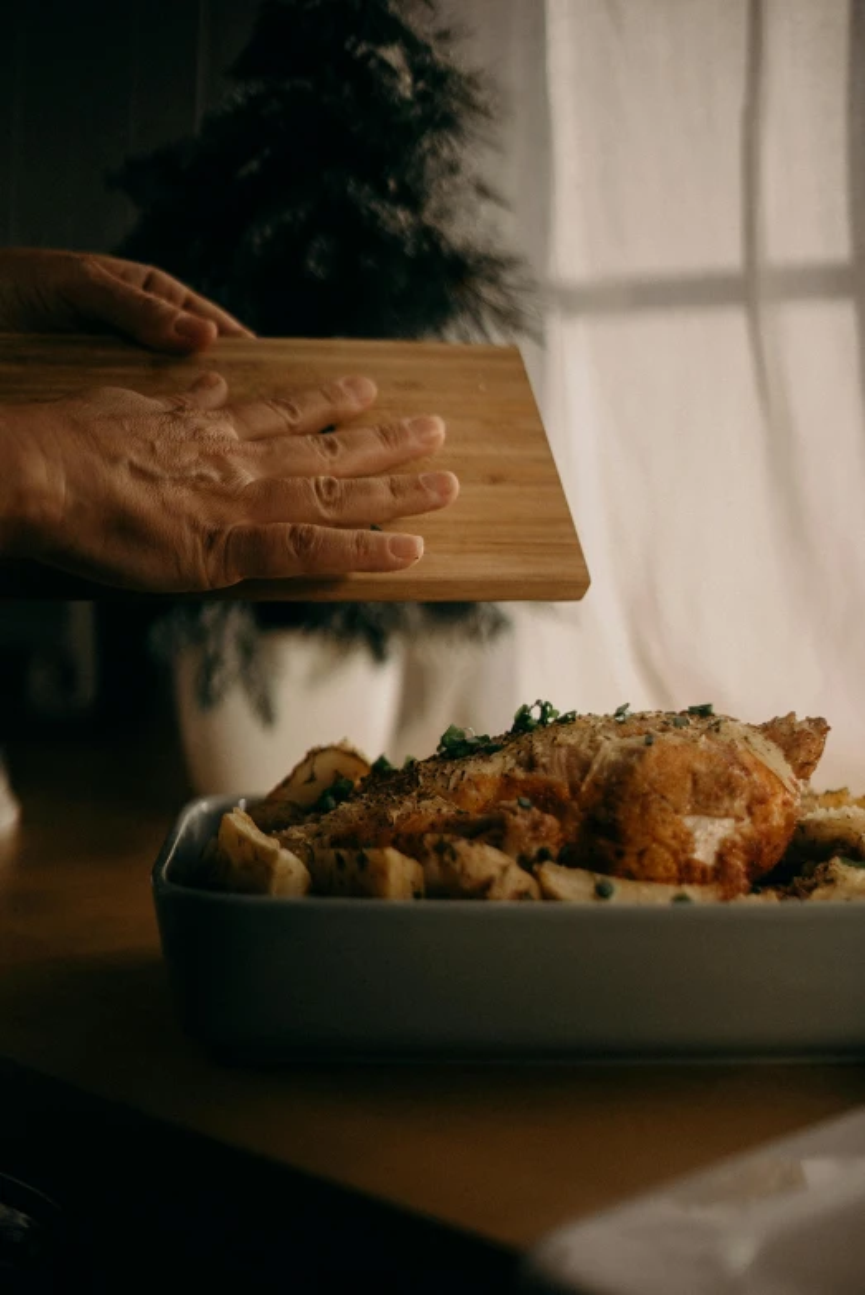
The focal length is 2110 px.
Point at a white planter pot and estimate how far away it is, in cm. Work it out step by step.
Pixel: (300, 707)
Edges: (184, 746), (401, 673)
Size in the image = √((401 - 184)² + (746 - 673)²) = 229 px
Real size ≈ 14.3 cm
Depth = focal length · real size / size in the image = 2110 · 14.3 / 229 = 131.8 cm
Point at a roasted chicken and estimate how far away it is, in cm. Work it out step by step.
Pixel: (558, 807)
Edges: (265, 832), (806, 783)
Size in the image = √((806 - 265)² + (832 - 783)²) = 543 px
Real size ≈ 18.7 cm
Depth = focal length · real size / size in the image = 2110 · 18.7 / 543 = 72.7 cm
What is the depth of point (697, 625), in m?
1.27
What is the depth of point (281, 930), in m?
0.68
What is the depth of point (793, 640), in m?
1.25
